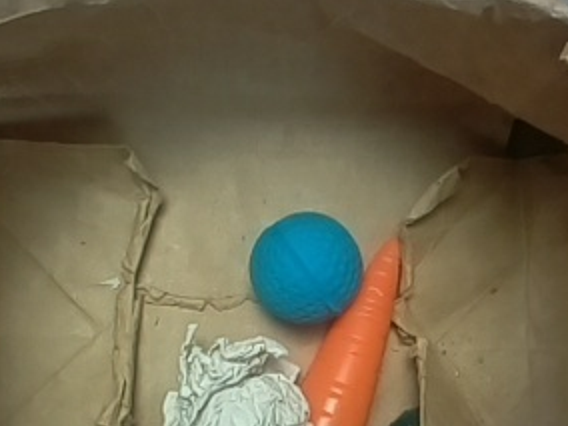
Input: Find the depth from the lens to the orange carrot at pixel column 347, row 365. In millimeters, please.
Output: Depth: 229 millimeters.
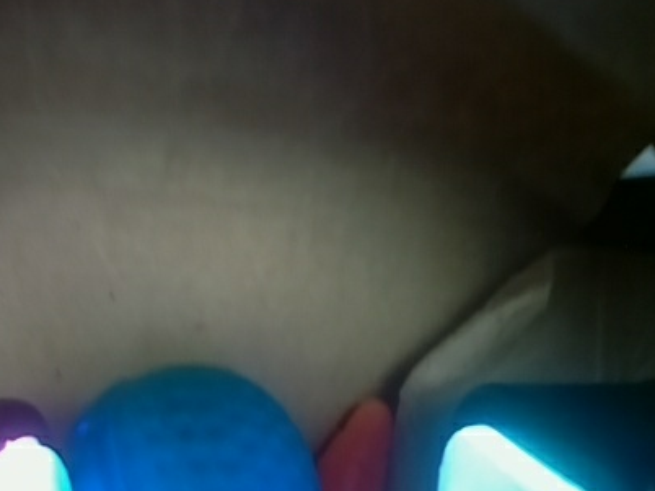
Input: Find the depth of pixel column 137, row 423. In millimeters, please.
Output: Depth: 64 millimeters.
